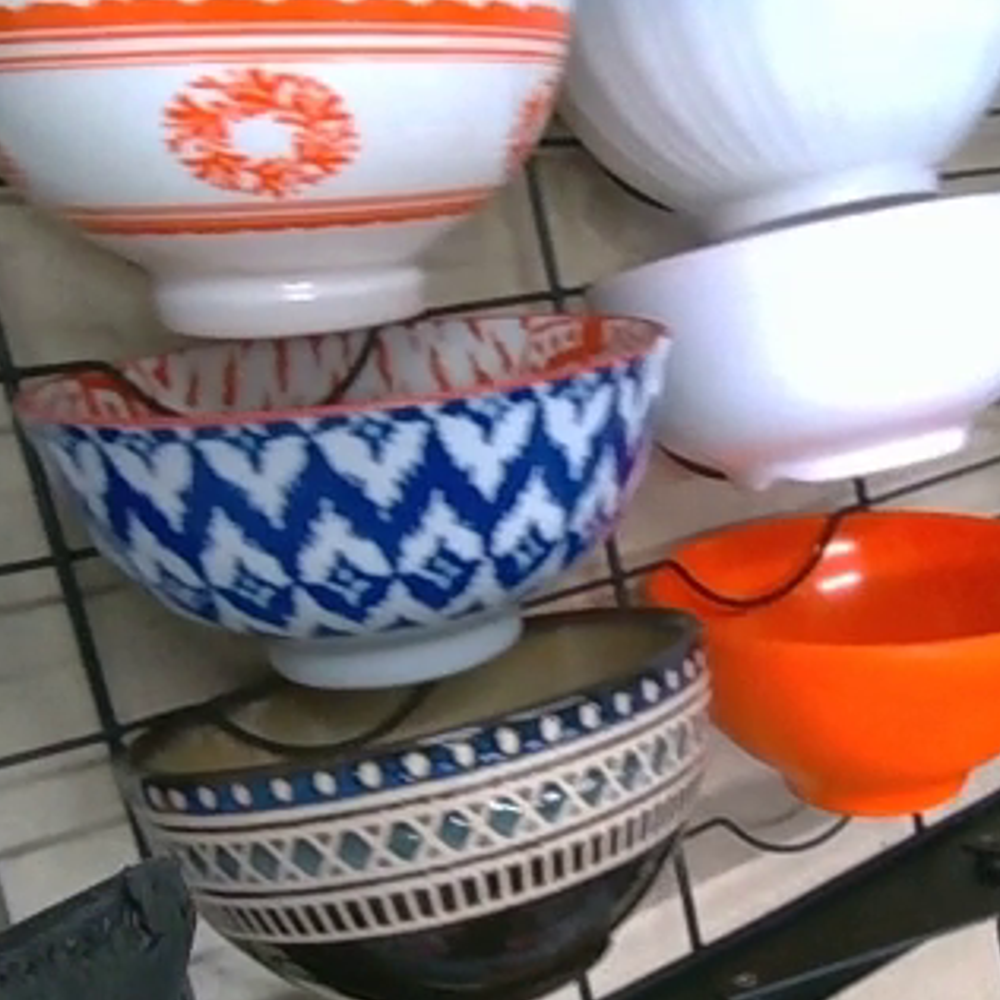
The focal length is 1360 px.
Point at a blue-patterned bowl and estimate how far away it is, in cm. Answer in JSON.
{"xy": [340, 492], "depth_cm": 20.2}
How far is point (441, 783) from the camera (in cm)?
21.1
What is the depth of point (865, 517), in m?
0.388
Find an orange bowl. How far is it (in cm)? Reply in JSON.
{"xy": [900, 666], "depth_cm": 29.1}
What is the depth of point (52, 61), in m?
0.194
